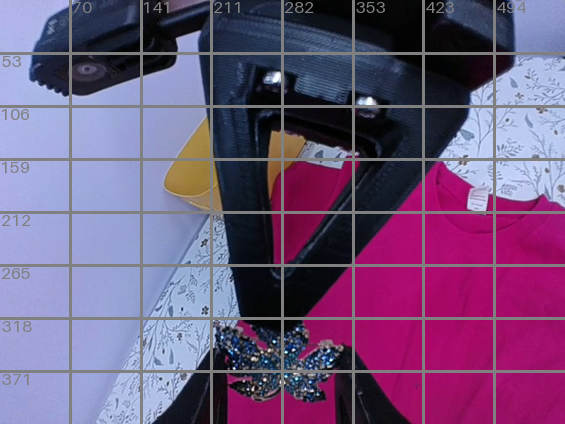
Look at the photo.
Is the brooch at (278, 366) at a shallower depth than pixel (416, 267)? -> Yes.
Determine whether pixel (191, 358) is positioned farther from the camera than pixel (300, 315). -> Yes.
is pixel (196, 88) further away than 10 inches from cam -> Yes.
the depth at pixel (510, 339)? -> Around 8.4 inches.
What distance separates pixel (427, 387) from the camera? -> Around 9.4 inches.
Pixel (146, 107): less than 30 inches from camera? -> Yes.
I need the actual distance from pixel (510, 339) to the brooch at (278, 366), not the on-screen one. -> Around 10.5 inches.
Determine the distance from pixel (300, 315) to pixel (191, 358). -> Around 17.0 inches.
